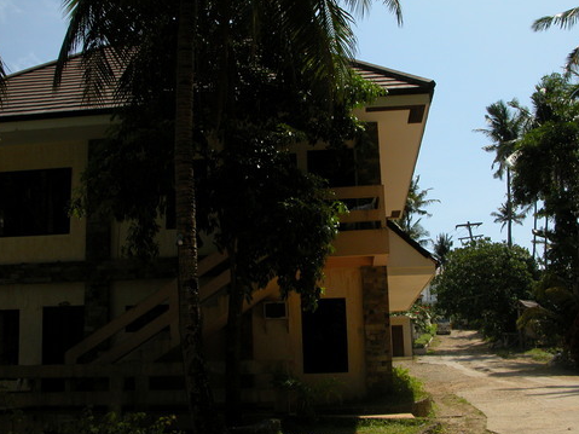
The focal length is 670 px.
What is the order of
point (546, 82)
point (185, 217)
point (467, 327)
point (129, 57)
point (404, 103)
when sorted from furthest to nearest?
1. point (467, 327)
2. point (546, 82)
3. point (404, 103)
4. point (129, 57)
5. point (185, 217)

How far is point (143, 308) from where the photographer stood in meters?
11.3

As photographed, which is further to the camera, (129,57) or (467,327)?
(467,327)

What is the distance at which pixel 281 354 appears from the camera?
504 inches

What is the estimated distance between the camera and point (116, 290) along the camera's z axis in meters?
13.2

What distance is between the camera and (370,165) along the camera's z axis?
42.6ft

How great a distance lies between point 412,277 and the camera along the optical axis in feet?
59.3

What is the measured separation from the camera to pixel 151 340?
1205cm

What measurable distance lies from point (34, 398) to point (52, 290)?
11.1ft

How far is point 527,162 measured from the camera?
107ft

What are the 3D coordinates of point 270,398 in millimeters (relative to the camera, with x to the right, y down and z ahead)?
(-296, 2772, 10365)

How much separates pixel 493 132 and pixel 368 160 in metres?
42.8

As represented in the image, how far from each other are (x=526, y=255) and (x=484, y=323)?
6314 mm

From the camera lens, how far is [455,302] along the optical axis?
42.2 metres

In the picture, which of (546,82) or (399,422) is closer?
(399,422)

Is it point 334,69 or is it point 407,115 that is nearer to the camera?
point 334,69

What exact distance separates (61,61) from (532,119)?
37744 mm

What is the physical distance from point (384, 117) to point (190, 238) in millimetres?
6221

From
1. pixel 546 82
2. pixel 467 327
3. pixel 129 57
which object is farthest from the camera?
pixel 467 327

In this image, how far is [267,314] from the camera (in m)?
12.6

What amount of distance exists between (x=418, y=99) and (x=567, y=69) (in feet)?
65.2

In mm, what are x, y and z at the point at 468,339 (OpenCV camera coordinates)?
(14341, 9777, 54168)

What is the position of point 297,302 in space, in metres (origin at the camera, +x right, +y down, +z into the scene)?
(0.16, 1.65, 12.98)
